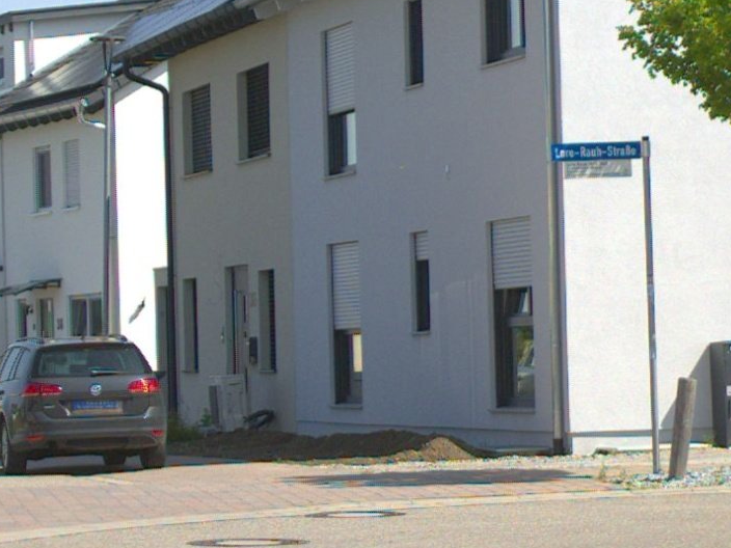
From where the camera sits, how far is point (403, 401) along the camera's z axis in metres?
45.1

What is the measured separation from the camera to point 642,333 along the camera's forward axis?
3775 centimetres

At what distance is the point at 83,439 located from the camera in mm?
37366

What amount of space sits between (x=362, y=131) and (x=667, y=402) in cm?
1045

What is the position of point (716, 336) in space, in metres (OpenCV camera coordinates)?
(3.76, 0.67, 37.93)

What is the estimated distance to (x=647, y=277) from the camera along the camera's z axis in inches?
1487

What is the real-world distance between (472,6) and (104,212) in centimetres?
2410

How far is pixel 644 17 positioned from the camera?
37.9 metres

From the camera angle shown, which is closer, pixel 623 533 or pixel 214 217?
pixel 623 533

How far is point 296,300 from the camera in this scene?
5069 centimetres

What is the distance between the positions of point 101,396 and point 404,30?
876 centimetres

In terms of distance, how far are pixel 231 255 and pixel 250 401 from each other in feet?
17.1

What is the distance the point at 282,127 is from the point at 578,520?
25705 mm

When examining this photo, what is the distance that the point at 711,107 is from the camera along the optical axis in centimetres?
3801

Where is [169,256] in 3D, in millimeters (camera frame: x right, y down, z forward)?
(-3453, -297, 62823)

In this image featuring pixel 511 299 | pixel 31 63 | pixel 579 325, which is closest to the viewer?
pixel 579 325

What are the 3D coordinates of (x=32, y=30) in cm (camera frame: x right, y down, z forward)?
(-673, -488, 7210)

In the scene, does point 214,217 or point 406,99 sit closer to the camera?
point 406,99

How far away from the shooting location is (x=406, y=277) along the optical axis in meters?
44.9

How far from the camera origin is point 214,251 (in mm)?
55512

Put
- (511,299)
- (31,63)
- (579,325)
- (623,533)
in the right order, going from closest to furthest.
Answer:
(623,533) → (579,325) → (511,299) → (31,63)

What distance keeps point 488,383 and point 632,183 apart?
11.4m

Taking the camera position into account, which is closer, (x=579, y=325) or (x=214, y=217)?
(x=579, y=325)
